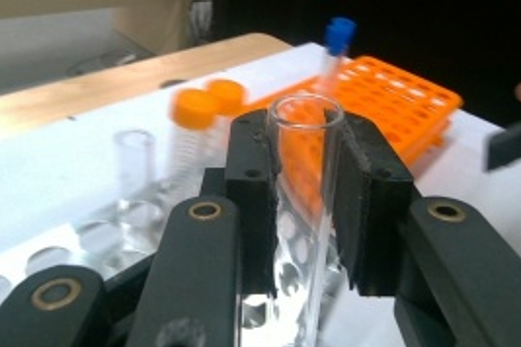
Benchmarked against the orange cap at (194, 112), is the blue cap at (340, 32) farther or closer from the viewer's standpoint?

farther

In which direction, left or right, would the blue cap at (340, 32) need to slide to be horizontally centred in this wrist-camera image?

left

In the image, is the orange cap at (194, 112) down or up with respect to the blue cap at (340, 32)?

down

